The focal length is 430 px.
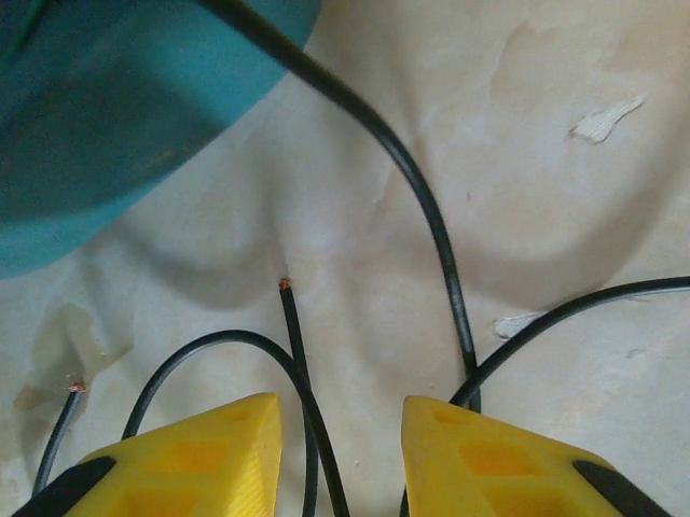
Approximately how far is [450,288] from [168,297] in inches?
3.04

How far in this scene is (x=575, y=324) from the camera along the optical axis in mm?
102

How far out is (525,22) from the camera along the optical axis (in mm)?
101

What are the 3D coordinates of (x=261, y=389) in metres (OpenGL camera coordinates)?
(-0.021, -0.035, -0.116)

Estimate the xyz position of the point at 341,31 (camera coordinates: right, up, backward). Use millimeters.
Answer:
(1, 59, -109)

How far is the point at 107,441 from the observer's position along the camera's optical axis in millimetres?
125

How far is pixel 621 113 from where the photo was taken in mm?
99

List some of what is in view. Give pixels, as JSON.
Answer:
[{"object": "black cable", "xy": [431, 214]}]

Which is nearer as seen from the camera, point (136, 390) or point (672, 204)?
point (672, 204)

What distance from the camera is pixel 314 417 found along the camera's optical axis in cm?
10.8

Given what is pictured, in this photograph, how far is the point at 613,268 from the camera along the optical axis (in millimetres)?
100

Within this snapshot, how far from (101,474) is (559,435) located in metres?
0.100

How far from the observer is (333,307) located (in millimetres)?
112

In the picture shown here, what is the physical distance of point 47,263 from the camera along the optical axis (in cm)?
11.4

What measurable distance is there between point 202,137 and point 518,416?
0.340 ft

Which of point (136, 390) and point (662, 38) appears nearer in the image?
point (662, 38)

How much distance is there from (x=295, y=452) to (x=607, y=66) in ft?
0.409
